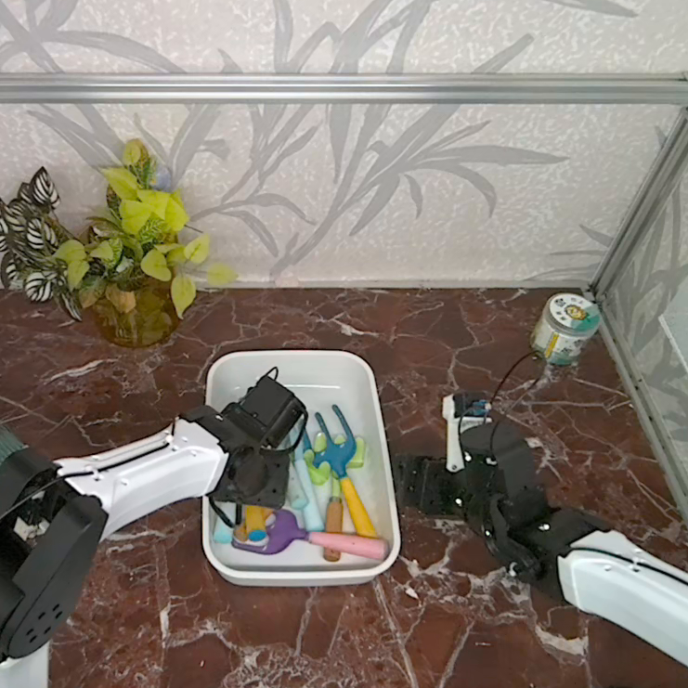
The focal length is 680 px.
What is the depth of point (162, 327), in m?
1.16
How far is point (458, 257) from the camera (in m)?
1.23
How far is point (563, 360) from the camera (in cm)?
111.8
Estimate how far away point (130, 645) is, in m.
0.84
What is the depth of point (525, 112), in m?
1.02
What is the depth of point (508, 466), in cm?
66.0
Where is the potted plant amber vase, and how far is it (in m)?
(128, 274), 1.015 m
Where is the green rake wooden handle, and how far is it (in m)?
(321, 469), 0.971 m
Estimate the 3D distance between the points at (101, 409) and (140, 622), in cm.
33.5
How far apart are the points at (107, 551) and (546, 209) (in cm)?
89.3
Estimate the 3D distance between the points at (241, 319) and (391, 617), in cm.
54.1
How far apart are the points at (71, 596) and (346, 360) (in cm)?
61.8
